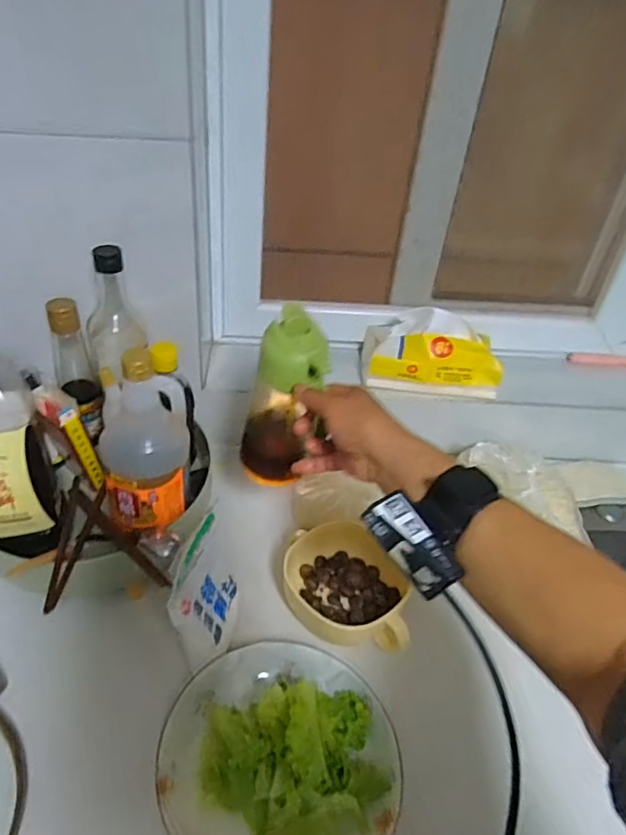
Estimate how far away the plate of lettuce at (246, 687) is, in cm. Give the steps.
Endpoints: (155, 758), (402, 758)
Real size ≈ 20.6 cm
Size in the image = 402 - 155 = 247 px
Focal length ≈ 570 px
Depth = focal length * real size / size in the image = 570 * 20.6 / 247 = 47.5 cm
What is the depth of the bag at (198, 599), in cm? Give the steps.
Endpoints: (203, 516), (203, 664)
Real size ≈ 14.4 cm
Size in the image = 664 - 516 = 148 px
Depth = focal length * real size / size in the image = 570 * 14.4 / 148 = 55.5 cm
